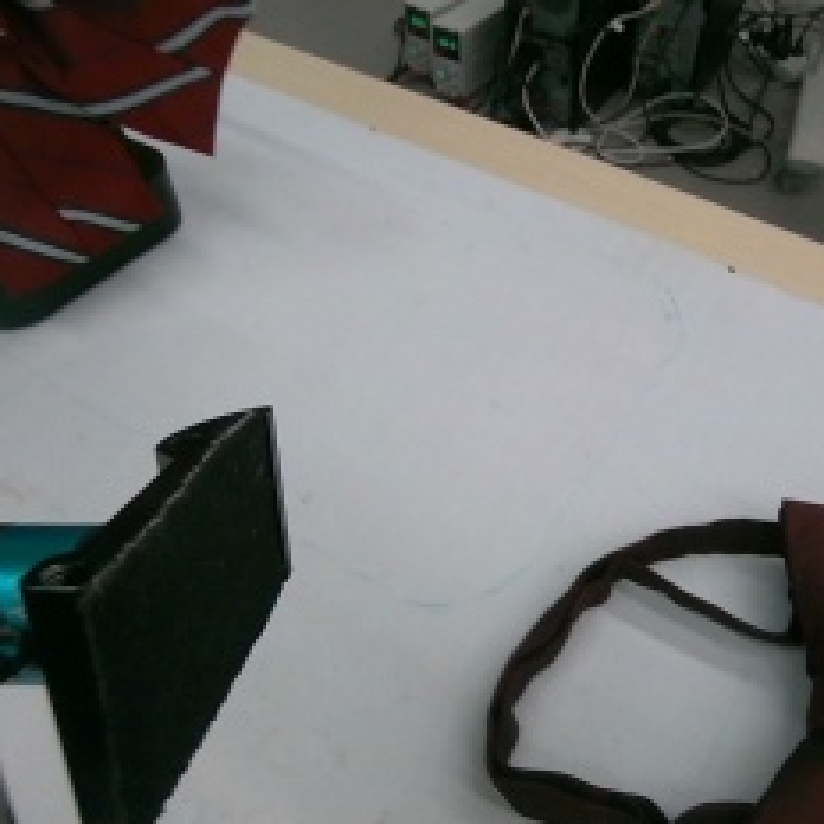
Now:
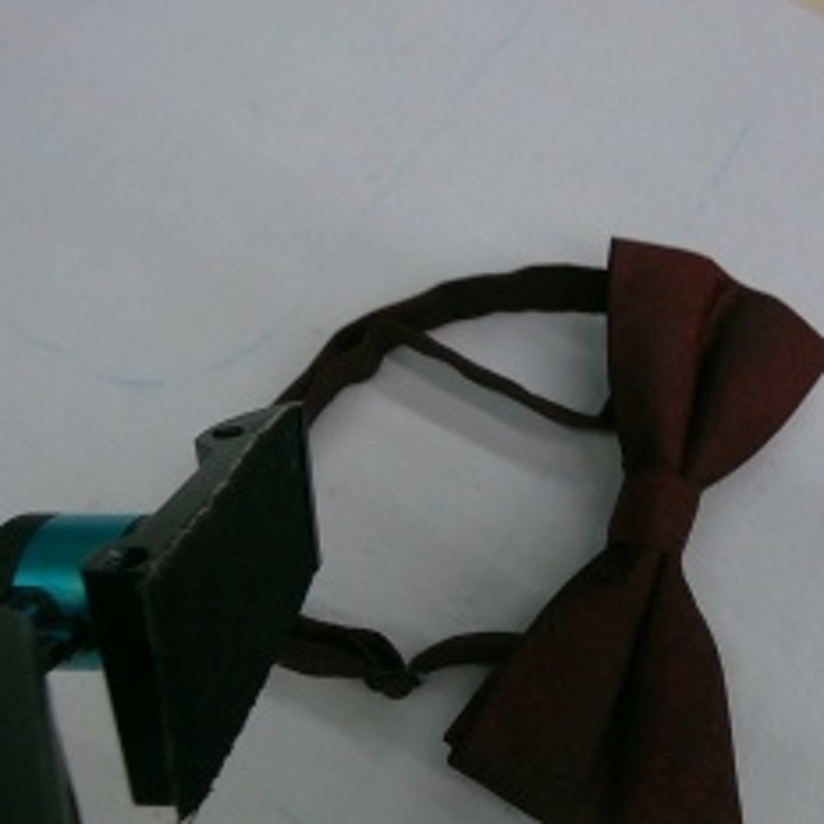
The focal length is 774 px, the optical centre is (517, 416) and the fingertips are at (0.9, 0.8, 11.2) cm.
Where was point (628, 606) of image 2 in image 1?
out of view
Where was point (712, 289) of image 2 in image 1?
out of view
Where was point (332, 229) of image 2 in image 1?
[562, 492]
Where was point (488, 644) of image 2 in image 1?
[729, 813]
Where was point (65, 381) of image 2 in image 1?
[376, 603]
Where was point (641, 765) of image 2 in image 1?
out of view
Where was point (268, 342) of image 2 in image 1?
[523, 575]
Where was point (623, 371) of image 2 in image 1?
[806, 595]
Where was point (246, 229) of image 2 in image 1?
[500, 492]
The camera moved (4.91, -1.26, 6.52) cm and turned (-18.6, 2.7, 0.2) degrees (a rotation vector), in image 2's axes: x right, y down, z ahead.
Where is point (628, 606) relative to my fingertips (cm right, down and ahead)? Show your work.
In image 1: out of view, so can't triangulate
Depth ≈ 14.4 cm
Right of the camera = (x − centre x) × depth / focal length = (628 − 517) × 14.4 / 774 = 2.1 cm
Down from the camera = (y − centre y) × depth / focal length = (606 − 416) × 14.4 / 774 = 3.5 cm
Offset = (right, down, depth) − fingertips = (2.1, 3.5, 14.4) − (0.9, 0.8, 11.2) = (1.2, 2.7, 3.2) cm
Is that point where the fingertips would close? no
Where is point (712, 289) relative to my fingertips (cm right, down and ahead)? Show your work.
In image 1: out of view, so can't triangulate
Depth ≈ 17.0 cm
Right of the camera = (x − centre x) × depth / focal length = (712 − 517) × 17.0 / 774 = 4.3 cm
Down from the camera = (y − centre y) × depth / focal length = (289 − 416) × 17.0 / 774 = -2.8 cm
Offset = (right, down, depth) − fingertips = (4.3, -2.8, 17.0) − (0.9, 0.8, 11.2) = (3.4, -3.6, 5.8) cm
Is that point where the fingertips would close? no
